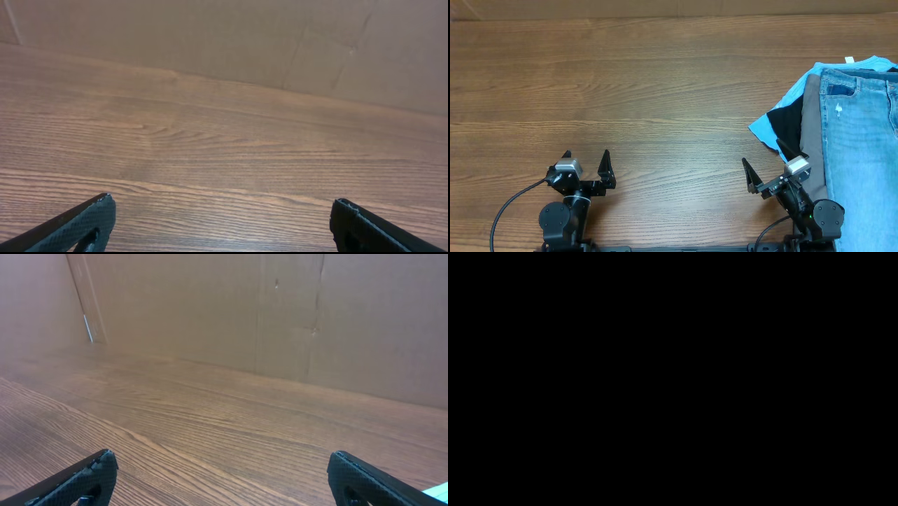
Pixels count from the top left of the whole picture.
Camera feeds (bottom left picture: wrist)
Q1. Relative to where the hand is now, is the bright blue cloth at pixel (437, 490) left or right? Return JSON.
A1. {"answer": "right"}

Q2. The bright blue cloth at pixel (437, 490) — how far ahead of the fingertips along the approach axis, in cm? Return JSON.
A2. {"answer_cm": 14.1}

